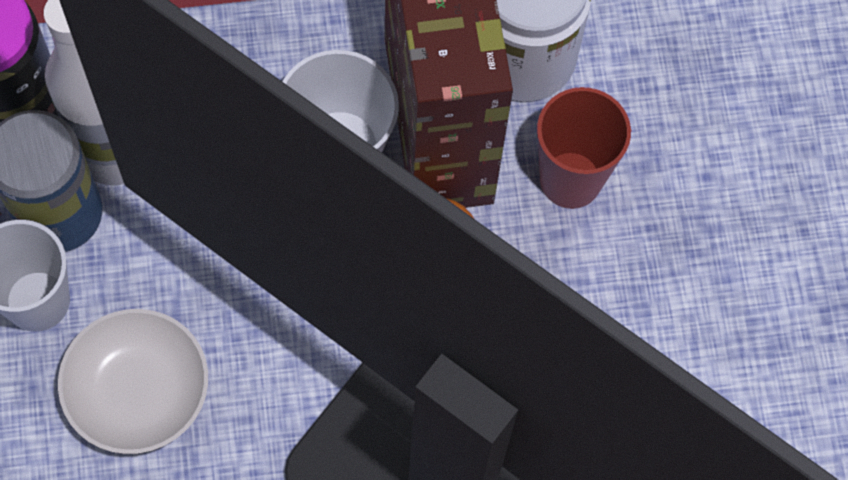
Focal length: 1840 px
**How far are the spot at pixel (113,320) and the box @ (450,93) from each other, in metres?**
0.32

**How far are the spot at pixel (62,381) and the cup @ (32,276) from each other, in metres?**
0.09

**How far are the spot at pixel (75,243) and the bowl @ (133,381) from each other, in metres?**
0.11

